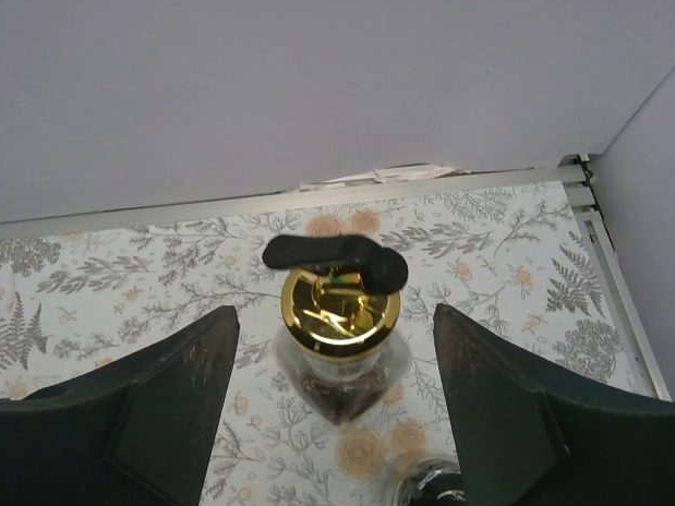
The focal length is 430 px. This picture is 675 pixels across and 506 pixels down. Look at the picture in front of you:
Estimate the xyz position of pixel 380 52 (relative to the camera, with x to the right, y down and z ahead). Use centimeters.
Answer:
(3.2, -14.9, 32.1)

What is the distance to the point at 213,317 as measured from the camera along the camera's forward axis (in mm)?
125

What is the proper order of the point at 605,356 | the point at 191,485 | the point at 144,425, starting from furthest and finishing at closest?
the point at 605,356, the point at 191,485, the point at 144,425

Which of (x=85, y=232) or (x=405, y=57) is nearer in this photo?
(x=405, y=57)

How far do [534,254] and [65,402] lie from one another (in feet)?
1.377

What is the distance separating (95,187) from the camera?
0.420 m

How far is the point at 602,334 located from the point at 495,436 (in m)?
0.356

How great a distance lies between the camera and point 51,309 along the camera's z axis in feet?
1.297

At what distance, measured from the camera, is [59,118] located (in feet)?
1.108

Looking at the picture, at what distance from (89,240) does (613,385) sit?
504 millimetres

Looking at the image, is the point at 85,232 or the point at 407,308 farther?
the point at 85,232

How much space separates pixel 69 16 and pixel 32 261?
9.92 inches

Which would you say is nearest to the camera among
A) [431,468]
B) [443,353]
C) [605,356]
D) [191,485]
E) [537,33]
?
[191,485]

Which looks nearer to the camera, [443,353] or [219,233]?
[443,353]

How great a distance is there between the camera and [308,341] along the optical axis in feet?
0.397

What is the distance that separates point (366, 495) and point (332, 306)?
0.274m

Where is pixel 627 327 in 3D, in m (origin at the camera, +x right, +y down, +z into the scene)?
(0.269, 0.069, 0.391)

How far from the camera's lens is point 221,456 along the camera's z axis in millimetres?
343

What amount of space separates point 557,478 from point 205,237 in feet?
1.306

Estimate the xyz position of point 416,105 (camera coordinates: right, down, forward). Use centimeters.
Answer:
(6.9, -13.0, 37.7)

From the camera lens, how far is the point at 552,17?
1.013 ft

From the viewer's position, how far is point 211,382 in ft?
0.381

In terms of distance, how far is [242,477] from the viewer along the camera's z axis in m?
0.337
